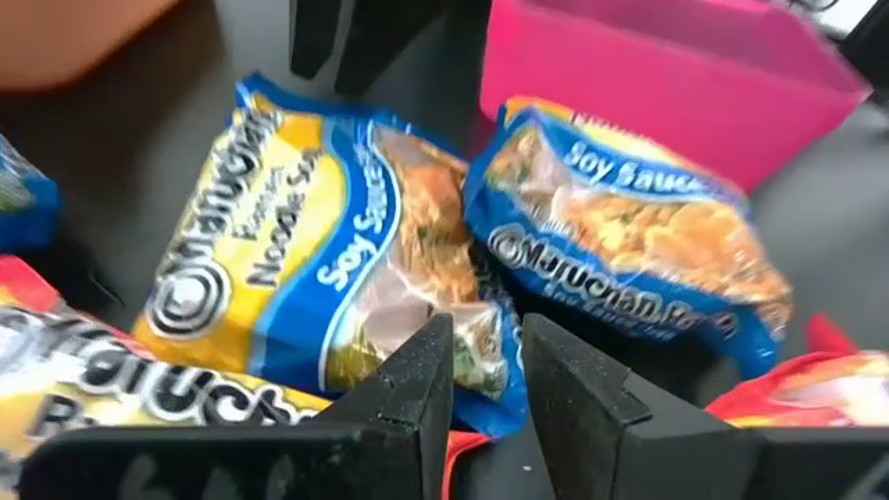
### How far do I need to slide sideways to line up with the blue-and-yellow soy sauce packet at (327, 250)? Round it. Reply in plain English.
Estimate: 4 centimetres to the left.

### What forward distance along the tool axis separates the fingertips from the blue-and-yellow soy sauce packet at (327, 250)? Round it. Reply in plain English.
2 centimetres from the fingertips.

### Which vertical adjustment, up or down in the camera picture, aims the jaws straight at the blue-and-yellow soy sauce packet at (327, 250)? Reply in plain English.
It has to go up to point at the blue-and-yellow soy sauce packet at (327, 250).

